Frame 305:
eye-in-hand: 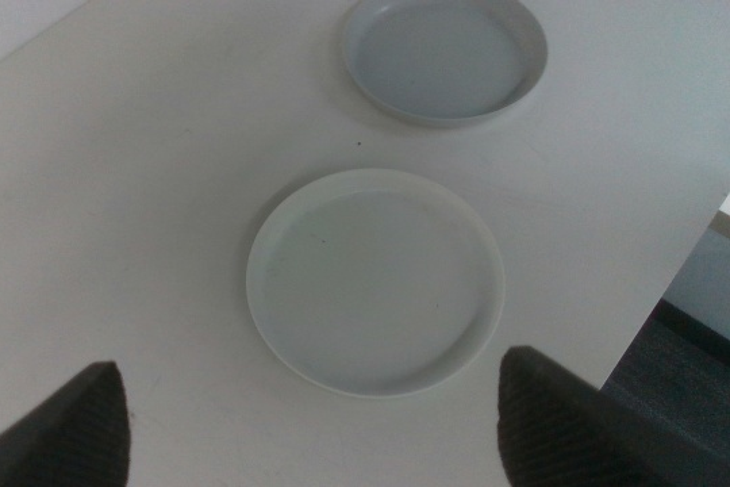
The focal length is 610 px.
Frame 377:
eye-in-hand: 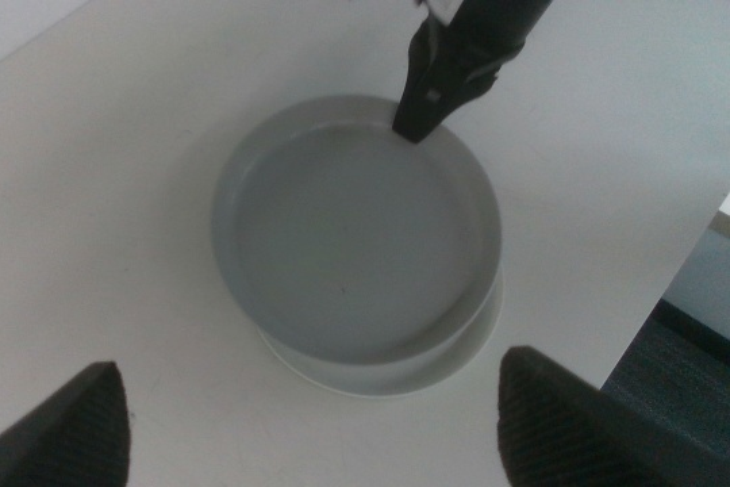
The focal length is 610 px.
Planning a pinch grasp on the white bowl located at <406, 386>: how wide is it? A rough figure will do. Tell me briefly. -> About 22cm, judging by the image.
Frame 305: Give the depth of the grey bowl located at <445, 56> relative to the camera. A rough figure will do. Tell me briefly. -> Depth: 61cm.
